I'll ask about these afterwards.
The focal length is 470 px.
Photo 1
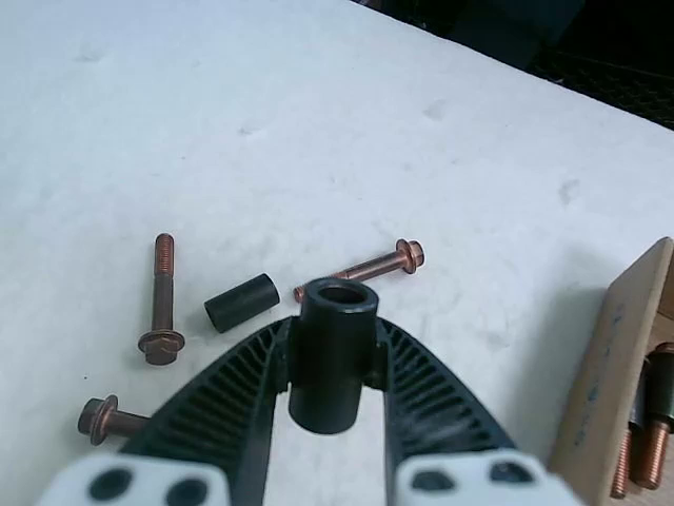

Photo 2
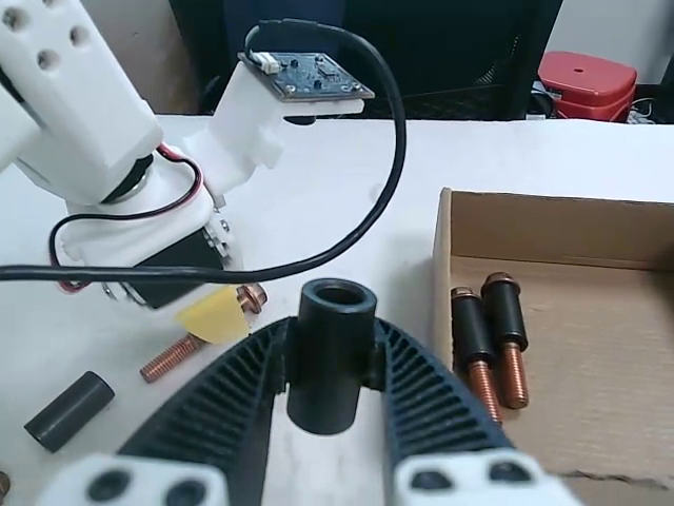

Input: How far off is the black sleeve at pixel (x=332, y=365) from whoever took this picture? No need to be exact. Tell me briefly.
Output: 126 millimeters from the camera.
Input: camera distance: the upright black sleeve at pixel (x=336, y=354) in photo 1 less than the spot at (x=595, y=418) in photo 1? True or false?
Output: True
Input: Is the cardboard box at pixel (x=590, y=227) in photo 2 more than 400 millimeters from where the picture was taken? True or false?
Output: False
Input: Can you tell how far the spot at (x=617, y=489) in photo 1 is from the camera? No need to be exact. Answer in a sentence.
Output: It's roughly 219 millimeters from the lens.
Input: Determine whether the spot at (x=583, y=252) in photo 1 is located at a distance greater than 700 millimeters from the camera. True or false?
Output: False
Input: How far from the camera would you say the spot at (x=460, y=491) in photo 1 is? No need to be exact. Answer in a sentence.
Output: I'd say 72 millimeters.
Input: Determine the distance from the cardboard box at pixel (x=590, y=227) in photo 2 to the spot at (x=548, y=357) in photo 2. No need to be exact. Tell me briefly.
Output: approx 87 millimeters
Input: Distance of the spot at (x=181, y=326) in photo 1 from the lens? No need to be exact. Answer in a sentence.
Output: It's roughly 251 millimeters from the lens.
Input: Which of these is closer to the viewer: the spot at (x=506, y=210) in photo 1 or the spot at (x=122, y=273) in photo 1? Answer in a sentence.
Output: I'd say the spot at (x=122, y=273) in photo 1.
